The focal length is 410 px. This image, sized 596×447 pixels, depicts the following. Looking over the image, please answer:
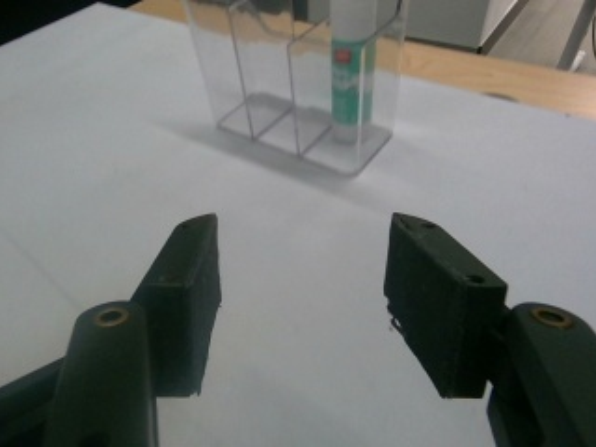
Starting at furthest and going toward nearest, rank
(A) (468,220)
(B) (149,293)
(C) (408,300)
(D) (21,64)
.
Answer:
(D) (21,64) → (A) (468,220) → (C) (408,300) → (B) (149,293)

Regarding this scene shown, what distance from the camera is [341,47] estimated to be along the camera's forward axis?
0.209 m

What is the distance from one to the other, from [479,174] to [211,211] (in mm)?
169

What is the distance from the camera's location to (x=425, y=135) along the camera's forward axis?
0.292m

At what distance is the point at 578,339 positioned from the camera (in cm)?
6.4

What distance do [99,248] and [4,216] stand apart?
93 mm

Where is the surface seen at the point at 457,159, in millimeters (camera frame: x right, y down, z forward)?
(103, -42, 271)

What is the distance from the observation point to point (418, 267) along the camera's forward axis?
8.9 cm

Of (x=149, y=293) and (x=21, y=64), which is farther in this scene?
(x=21, y=64)

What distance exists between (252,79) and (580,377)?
0.798 feet

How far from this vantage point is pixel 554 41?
1639 mm

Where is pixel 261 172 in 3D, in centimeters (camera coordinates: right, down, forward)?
(-2.5, -3.5, 27.8)

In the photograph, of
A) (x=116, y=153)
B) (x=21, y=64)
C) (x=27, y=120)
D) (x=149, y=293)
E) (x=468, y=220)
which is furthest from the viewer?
(x=21, y=64)

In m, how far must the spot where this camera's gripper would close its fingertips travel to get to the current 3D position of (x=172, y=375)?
0.050

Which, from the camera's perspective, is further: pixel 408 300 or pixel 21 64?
pixel 21 64

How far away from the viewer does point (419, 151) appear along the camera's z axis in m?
0.279

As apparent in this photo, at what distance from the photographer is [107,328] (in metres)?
0.062

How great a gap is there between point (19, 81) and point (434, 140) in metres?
0.430

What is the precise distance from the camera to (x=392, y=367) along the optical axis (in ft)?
0.587

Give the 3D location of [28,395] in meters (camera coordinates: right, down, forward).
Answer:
(-0.041, 0.026, 0.059)

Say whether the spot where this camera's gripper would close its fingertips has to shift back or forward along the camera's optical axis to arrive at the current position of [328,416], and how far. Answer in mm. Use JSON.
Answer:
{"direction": "forward", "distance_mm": 55}

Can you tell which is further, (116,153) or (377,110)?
(116,153)

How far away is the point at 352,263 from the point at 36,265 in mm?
189

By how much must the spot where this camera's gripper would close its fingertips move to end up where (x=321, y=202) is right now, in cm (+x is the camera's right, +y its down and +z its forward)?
(1.4, -2.0, 14.0)

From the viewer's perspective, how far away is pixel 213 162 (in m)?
0.289

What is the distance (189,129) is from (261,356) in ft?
0.677

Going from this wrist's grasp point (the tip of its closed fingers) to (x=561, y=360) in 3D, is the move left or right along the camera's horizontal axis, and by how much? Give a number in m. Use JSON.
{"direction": "right", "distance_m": 0.037}
